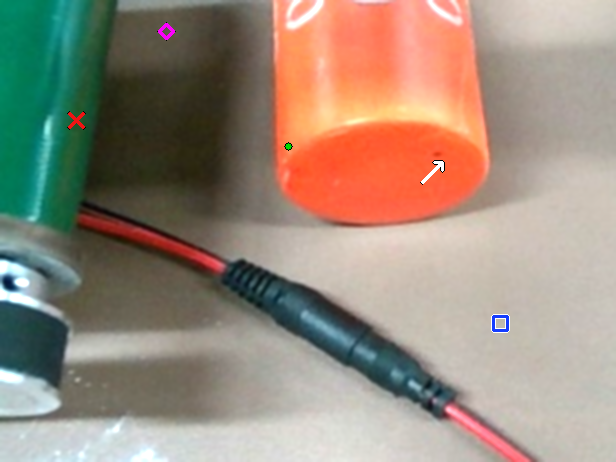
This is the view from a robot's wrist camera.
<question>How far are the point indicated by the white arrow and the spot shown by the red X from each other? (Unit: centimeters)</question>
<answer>7.4 cm</answer>
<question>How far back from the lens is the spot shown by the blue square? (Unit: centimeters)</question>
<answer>19.2 cm</answer>
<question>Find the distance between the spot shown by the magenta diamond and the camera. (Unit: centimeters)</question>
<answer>24.7 cm</answer>
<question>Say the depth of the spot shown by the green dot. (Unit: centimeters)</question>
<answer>18.3 cm</answer>
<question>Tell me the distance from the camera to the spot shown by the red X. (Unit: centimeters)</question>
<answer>16.2 cm</answer>
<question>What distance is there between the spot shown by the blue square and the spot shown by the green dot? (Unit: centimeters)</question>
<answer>6.2 cm</answer>
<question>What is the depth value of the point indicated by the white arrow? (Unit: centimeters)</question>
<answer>18.3 cm</answer>
